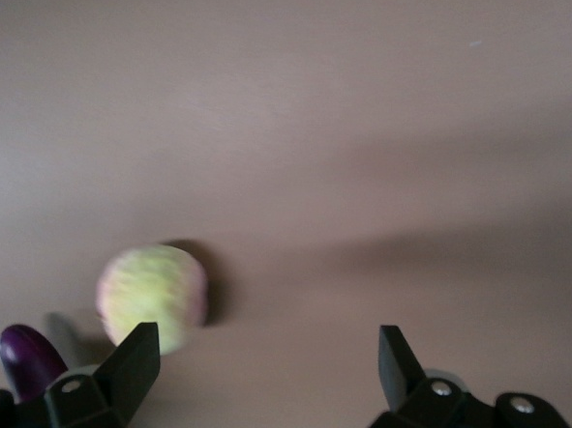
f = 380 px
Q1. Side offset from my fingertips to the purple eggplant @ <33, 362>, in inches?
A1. For the purple eggplant @ <33, 362>: 7.7 inches left.

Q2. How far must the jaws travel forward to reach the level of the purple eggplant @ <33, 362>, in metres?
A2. Looks like 0.120 metres.

